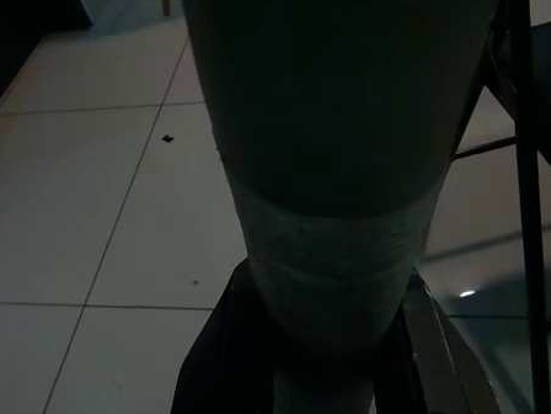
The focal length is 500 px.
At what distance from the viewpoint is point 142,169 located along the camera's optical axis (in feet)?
3.520

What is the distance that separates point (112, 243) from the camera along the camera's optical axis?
0.967m

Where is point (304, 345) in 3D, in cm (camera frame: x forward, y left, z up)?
(7.3, -0.4, -2.0)

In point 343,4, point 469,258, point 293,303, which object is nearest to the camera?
point 343,4

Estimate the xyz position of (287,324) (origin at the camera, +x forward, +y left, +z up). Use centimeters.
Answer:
(7.1, -0.2, -1.7)

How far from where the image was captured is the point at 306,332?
0.070 meters

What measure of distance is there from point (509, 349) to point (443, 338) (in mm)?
773

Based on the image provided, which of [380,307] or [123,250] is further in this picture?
[123,250]

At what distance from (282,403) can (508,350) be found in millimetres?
759

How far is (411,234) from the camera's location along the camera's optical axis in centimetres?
6.0

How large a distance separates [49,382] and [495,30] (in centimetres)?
82.4

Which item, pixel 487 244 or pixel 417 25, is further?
pixel 487 244

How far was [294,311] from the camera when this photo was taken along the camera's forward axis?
0.220 ft

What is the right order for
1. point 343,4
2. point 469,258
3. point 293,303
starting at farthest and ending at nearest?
point 469,258 → point 293,303 → point 343,4

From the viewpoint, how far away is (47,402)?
81.1 centimetres

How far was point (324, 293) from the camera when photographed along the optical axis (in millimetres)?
63

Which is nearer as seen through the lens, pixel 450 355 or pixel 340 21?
pixel 340 21

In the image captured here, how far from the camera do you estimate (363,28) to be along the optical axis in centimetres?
4.5

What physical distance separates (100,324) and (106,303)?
0.125 ft

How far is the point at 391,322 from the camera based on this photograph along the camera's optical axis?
7.4cm

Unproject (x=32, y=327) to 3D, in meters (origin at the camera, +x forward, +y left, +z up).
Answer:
(0.891, 0.426, -0.211)

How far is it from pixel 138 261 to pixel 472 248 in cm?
60.0

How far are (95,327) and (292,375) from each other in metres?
0.871
